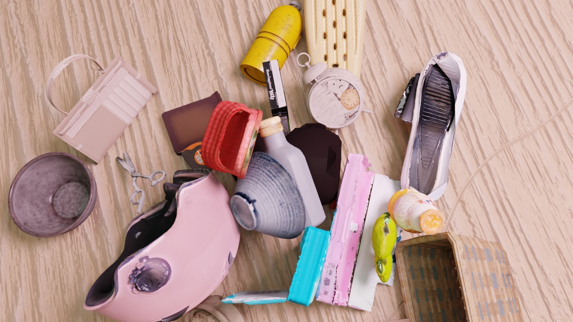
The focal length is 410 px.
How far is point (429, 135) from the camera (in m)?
0.677
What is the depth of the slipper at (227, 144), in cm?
60.2
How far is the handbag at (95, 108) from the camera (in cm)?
68.8
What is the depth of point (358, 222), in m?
0.631
